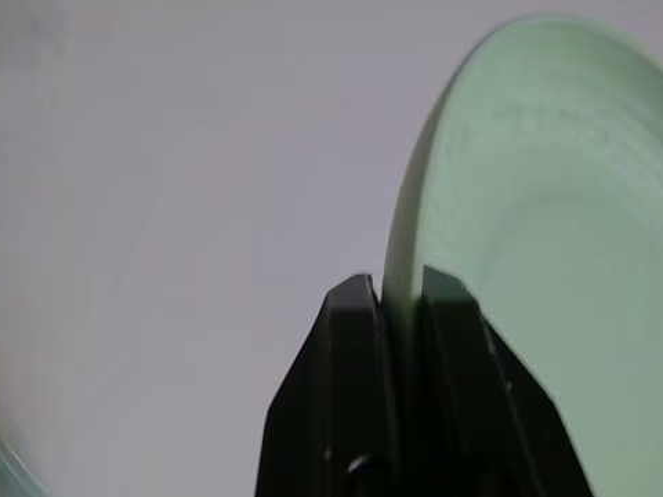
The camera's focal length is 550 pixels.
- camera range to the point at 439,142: 0.105 m
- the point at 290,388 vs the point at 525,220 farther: the point at 525,220
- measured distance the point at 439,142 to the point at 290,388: 0.059 m
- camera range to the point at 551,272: 0.145 m
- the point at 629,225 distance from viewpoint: 0.169 m
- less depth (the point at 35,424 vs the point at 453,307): the point at 453,307
